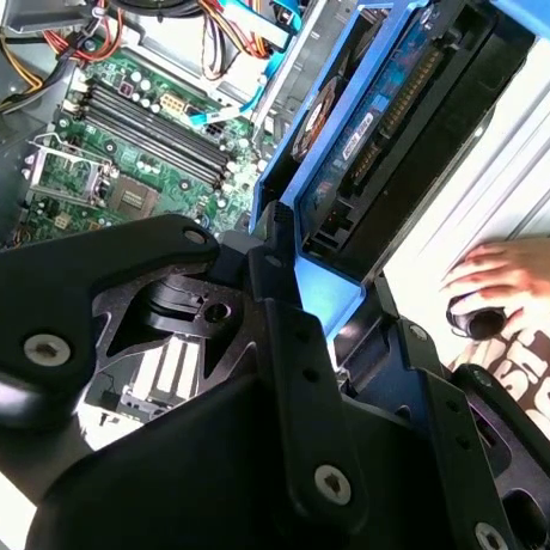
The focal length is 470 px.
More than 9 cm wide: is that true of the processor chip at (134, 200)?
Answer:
no
